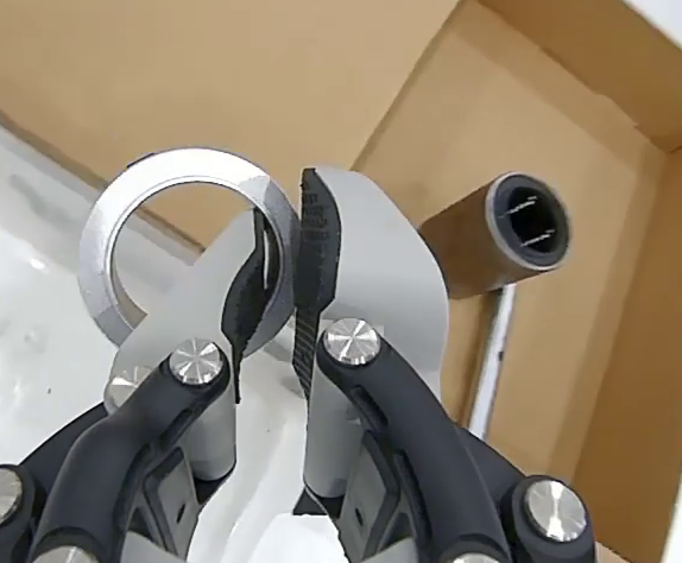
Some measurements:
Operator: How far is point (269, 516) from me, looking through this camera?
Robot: 27.6 cm
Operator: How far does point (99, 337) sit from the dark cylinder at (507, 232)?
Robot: 19.6 cm
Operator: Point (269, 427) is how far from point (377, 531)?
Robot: 21.0 cm
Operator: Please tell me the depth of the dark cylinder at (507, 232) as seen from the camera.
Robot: 27.8 cm
